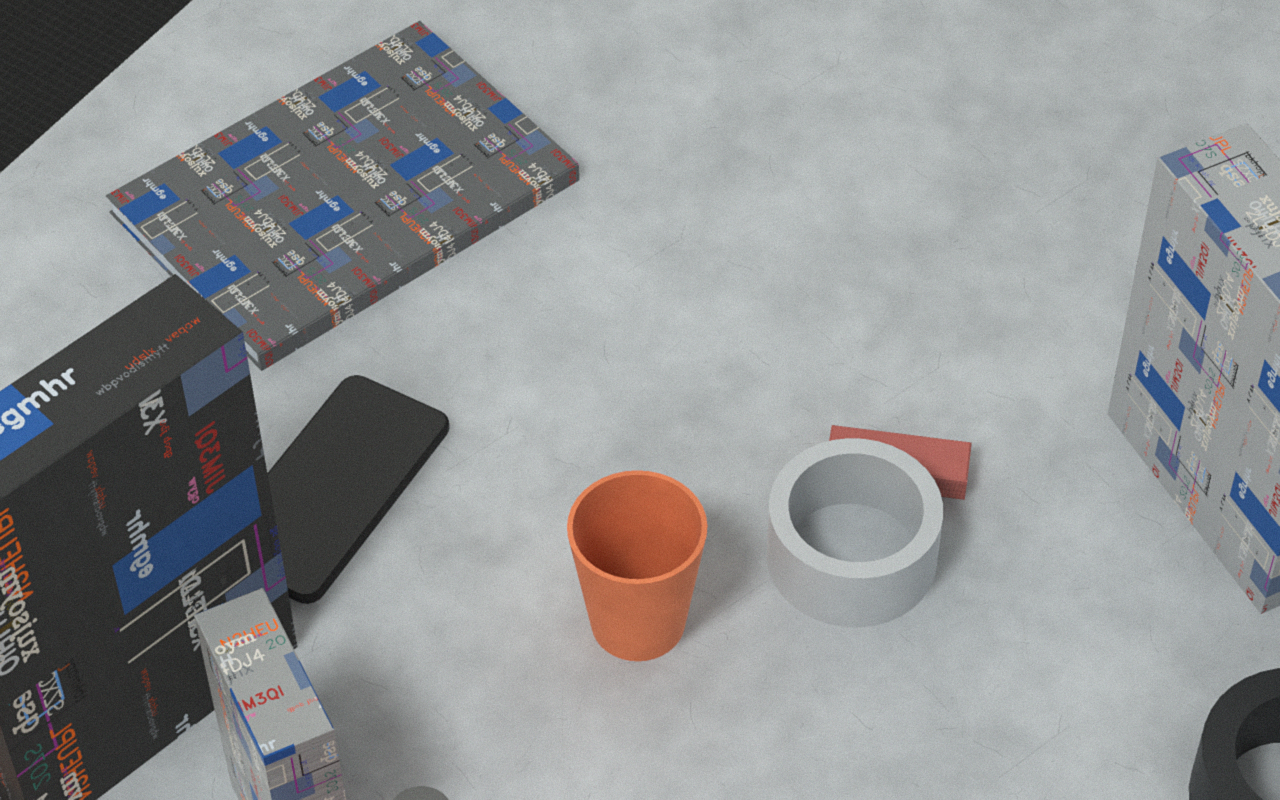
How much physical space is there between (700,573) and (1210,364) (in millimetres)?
310

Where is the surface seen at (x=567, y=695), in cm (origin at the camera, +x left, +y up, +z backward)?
(4.0, -16.4, -160.8)

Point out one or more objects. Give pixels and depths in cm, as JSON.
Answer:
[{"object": "box", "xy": [266, 706], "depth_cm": 141.2}]

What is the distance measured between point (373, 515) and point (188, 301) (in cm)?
28.4

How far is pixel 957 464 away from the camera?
5.522 ft

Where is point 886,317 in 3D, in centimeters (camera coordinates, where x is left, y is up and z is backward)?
(-15.1, 5.0, -177.9)

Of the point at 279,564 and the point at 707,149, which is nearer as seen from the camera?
the point at 279,564

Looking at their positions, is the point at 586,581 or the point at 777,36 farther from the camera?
the point at 777,36

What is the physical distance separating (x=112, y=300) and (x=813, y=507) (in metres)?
0.456

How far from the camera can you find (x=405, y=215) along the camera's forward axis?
1.812 meters

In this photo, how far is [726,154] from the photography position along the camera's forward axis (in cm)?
186.5

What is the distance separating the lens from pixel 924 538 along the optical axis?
1.615 m

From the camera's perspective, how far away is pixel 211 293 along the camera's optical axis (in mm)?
1772

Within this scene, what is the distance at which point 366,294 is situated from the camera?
5.827ft

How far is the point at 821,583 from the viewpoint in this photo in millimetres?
1610

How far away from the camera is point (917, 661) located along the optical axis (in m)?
1.621

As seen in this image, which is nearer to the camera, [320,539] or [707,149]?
[320,539]

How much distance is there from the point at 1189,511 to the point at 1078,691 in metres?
0.139
